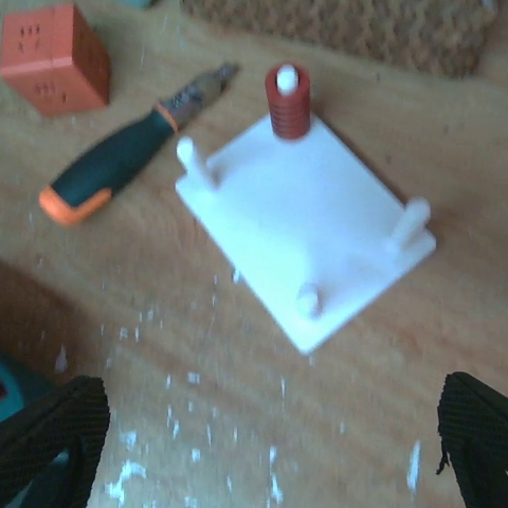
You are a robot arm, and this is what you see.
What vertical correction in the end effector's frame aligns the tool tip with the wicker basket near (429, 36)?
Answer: It's 7.9 centimeters up in the gripper's frame.
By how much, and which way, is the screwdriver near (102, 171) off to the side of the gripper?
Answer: My estimate is 12.9 centimeters to the left.
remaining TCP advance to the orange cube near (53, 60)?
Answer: Something like 26.1 centimeters.
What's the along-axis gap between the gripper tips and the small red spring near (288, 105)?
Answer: Something like 21.9 centimeters.
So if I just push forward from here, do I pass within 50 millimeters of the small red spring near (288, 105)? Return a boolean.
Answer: true
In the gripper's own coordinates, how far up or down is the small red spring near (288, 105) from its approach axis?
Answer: Move 3.6 centimeters up.
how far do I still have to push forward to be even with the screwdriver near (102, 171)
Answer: Approximately 22.5 centimeters.
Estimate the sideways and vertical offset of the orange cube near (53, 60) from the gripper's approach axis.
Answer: Go 16.7 centimeters to the left and 6.3 centimeters up.
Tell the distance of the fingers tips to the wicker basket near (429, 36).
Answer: 29.2 centimeters in a straight line.
